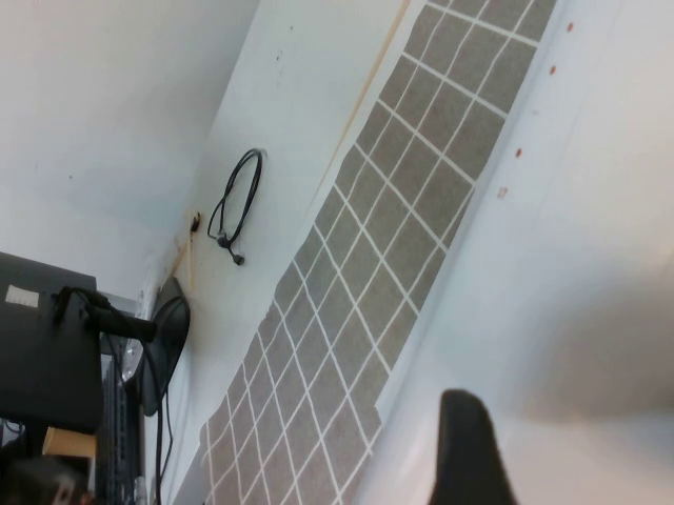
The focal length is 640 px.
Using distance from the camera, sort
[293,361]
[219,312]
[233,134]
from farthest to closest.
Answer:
[233,134] > [219,312] > [293,361]

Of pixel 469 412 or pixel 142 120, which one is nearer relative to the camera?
pixel 469 412

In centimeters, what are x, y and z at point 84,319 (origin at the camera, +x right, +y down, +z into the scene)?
(-35.2, 7.5, 90.4)

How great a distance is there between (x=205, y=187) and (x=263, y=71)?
0.703 ft

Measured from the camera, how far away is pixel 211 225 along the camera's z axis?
0.908 metres

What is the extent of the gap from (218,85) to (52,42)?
0.331 meters

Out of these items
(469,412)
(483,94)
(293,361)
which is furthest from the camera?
(293,361)

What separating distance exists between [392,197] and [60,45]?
1.086 m

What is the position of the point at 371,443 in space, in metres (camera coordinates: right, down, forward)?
(0.021, 0.104, 0.375)

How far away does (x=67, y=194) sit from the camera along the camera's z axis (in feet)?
4.781

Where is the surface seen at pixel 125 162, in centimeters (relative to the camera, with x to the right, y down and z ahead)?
(-47.0, -23.4, 144.2)

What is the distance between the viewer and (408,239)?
40.7cm

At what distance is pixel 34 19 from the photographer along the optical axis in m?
1.237

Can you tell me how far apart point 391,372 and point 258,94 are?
1.979 feet

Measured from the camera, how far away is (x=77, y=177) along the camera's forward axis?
4.726 feet

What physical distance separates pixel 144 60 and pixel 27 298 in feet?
2.078

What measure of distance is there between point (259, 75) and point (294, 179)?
32.7cm

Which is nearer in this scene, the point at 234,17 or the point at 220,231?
the point at 220,231

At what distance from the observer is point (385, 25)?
552mm

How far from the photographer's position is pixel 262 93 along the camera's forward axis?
2.844ft

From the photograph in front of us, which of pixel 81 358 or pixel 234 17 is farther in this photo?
pixel 234 17

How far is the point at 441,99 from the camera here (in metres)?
0.424

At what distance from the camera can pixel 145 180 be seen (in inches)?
58.07
